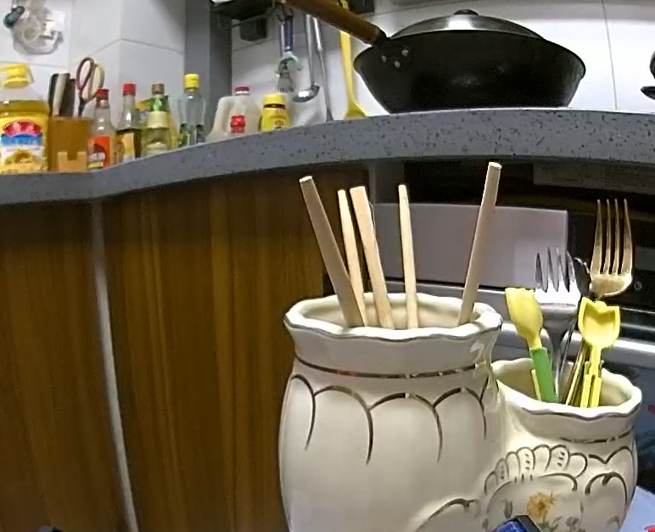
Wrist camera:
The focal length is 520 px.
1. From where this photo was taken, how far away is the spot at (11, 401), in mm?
About 646 mm
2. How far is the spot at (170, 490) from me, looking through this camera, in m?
About 0.755 m
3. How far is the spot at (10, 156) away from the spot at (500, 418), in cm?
About 112.7 cm
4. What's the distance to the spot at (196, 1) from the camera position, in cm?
About 128.4 cm
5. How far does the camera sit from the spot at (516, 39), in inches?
About 24.2 in
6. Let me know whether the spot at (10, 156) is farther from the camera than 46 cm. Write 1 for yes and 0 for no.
1
